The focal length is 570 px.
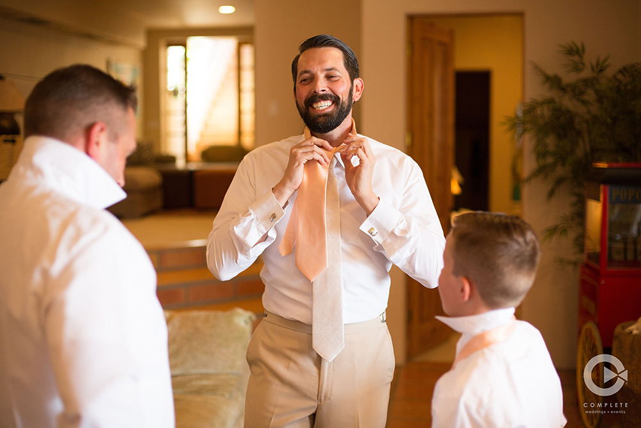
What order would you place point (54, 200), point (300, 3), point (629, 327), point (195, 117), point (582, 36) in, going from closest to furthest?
1. point (54, 200)
2. point (629, 327)
3. point (582, 36)
4. point (300, 3)
5. point (195, 117)

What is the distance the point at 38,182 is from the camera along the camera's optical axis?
102 centimetres

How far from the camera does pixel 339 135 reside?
170 centimetres

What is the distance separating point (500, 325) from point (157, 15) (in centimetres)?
940

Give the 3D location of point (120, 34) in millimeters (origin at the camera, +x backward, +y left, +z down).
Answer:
(-8703, 3025, -2719)

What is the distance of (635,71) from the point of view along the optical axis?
381 centimetres

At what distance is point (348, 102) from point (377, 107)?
2.71 metres

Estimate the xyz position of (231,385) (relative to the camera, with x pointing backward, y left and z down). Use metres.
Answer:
(-2.61, 0.40, 0.78)

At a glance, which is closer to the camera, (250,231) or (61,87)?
(61,87)

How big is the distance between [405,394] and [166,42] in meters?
8.64

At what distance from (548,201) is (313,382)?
10.3 feet

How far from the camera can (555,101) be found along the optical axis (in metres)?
4.02

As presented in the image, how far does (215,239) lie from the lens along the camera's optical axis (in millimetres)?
1658

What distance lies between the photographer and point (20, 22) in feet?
12.8

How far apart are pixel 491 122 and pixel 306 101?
6744 millimetres

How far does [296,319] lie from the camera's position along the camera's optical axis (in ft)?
5.22

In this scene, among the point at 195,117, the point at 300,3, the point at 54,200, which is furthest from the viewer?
the point at 195,117

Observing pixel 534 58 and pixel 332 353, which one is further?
pixel 534 58

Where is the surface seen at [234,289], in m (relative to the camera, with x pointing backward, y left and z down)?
(-4.64, 0.69, 0.61)

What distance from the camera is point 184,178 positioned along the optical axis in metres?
8.52

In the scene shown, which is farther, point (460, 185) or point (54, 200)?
point (460, 185)

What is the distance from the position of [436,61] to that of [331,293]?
3598 millimetres

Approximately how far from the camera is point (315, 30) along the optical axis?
17.5 ft
